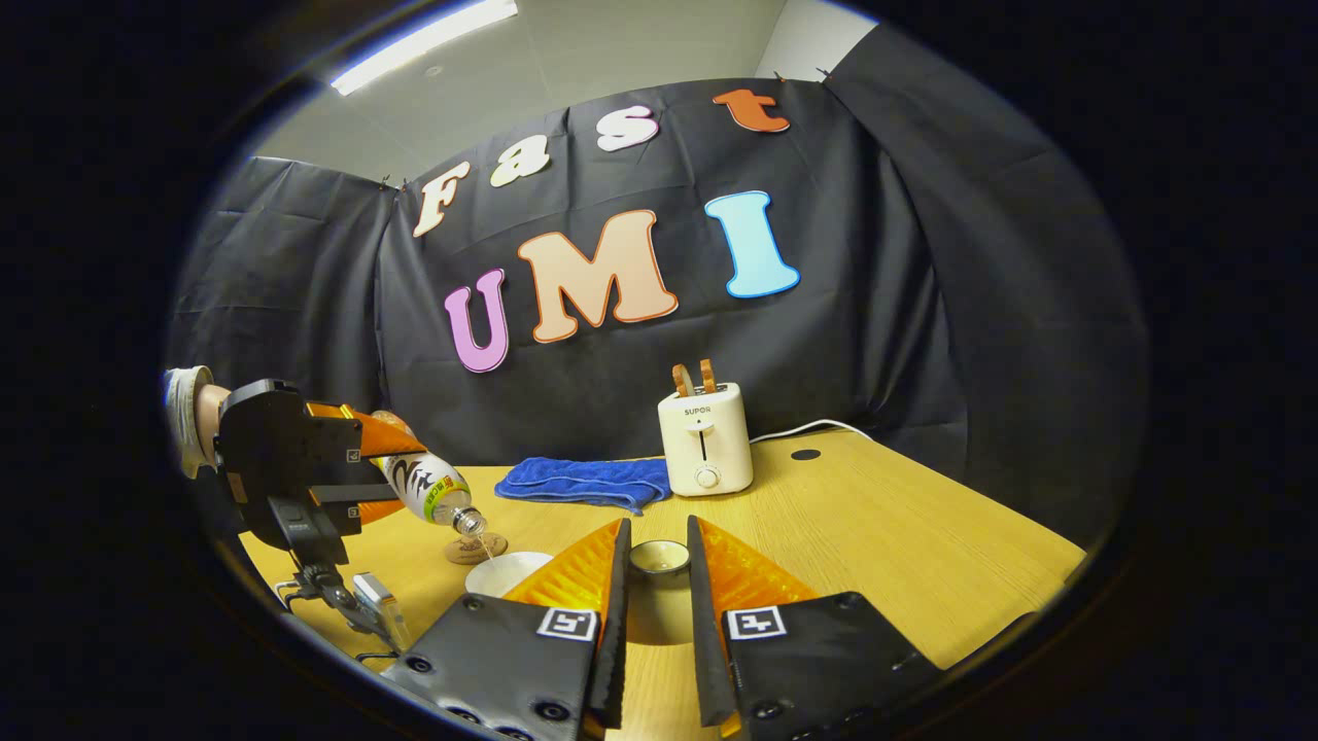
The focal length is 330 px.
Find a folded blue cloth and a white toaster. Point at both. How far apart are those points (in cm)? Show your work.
Folded blue cloth: at (588, 481), depth ~ 53.0 cm
White toaster: at (705, 437), depth ~ 45.5 cm
Gap across the image ~ 21.4 cm
Depth gap = 53.0 - 45.5 = 7.5 cm
Distance = sqrt(gap across the image**2 + depth gap**2) = sqrt(21.4**2 + 7.5**2) = 22.7 cm
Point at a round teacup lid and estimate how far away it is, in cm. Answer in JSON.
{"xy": [659, 557], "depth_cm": 11.4}
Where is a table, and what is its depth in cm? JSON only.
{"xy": [876, 535], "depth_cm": 25.5}
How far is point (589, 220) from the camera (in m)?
0.803
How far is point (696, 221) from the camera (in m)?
0.755
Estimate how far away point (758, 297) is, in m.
0.719
